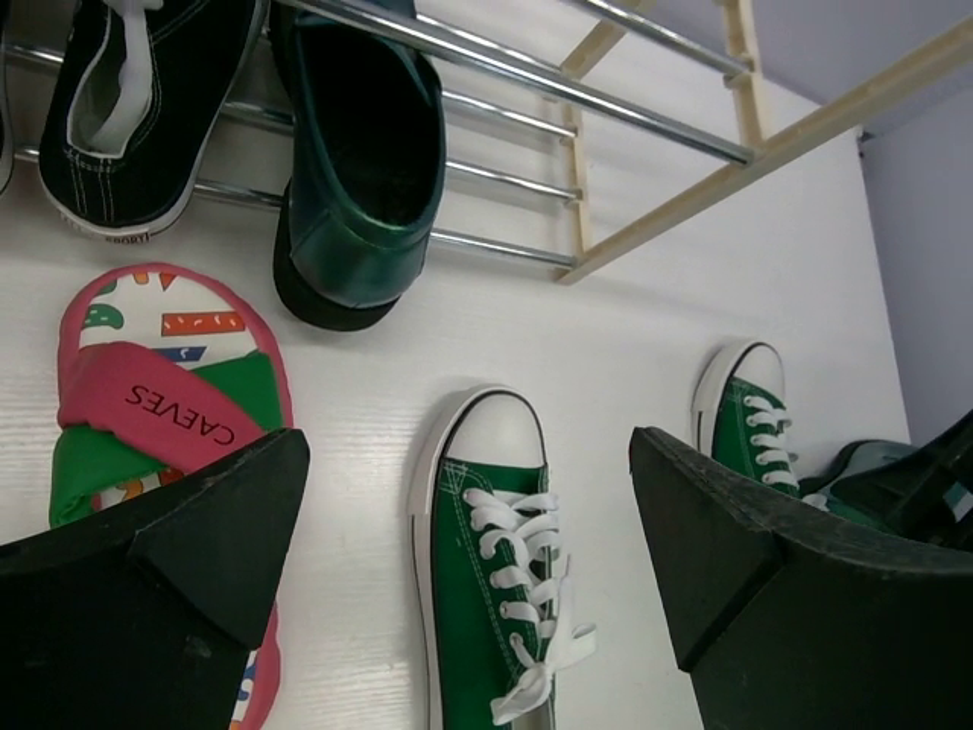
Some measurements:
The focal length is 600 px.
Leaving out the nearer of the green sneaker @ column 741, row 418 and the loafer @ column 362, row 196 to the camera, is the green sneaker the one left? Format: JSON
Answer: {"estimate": "yes"}
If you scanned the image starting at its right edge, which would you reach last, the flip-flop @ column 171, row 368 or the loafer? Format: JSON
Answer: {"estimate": "the flip-flop"}
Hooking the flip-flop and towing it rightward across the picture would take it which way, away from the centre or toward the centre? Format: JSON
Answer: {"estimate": "toward the centre"}
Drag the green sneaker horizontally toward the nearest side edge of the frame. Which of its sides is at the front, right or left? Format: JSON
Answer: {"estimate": "right"}
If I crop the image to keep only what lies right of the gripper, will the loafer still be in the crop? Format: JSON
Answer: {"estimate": "no"}
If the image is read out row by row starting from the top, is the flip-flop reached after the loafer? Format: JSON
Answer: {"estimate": "yes"}
